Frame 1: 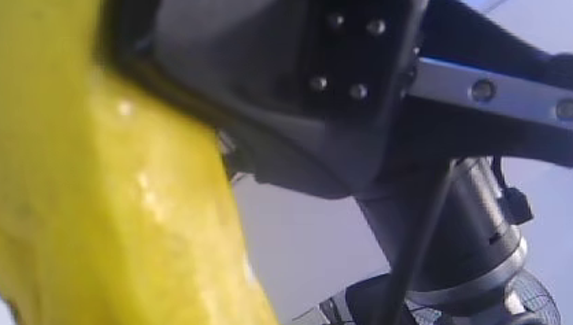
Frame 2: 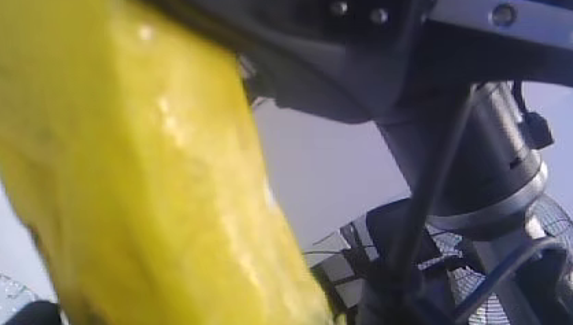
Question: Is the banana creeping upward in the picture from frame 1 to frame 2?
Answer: Yes

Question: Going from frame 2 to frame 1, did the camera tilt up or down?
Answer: Up

